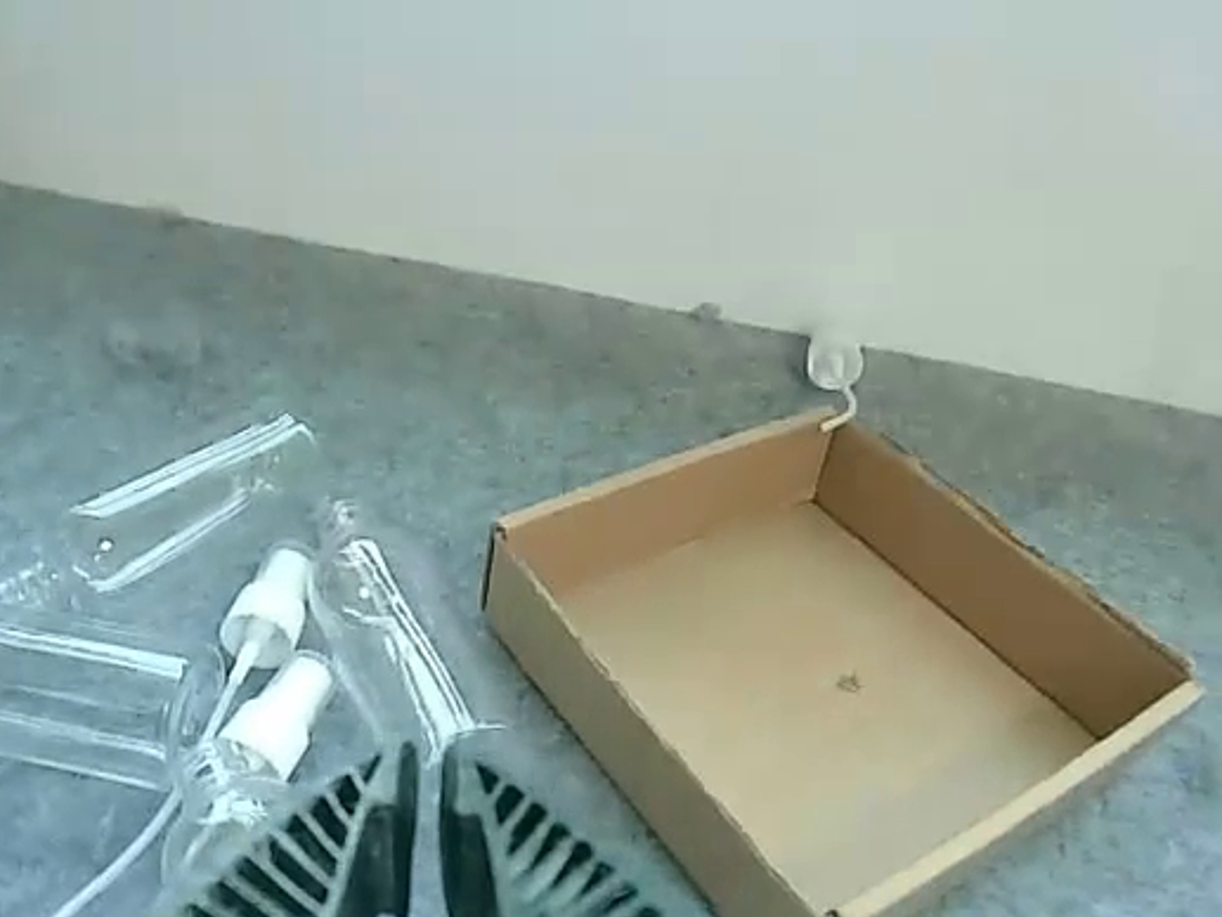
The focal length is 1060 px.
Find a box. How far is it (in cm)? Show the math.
Location: (785, 662)
Edge pixels: (683, 453), (995, 842)
Apparent size = sqrt((995 - 683)**2 + (842 - 453)**2) = 499 px
True size ~ 15.7 cm
Distance = focal length * true size / apparent size = 1060 * 15.7 / 499 = 33.4 cm
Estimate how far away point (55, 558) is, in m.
0.364
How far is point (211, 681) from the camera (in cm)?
33.3
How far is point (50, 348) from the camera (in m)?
0.448
